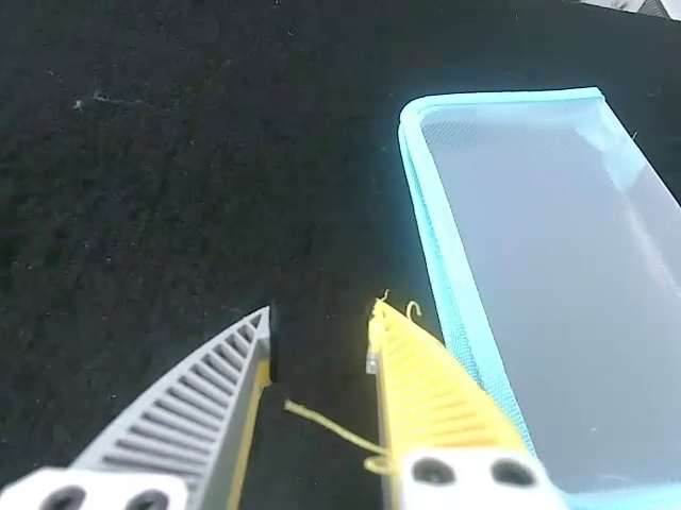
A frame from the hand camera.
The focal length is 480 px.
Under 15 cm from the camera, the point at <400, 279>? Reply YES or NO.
NO.

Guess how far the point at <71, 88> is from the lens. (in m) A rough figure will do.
0.41 m.

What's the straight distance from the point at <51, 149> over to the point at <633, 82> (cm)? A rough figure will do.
45 cm.

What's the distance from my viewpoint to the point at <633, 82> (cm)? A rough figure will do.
39 cm.

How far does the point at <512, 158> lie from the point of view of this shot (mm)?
321 mm.

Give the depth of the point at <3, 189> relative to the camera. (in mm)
322 mm.

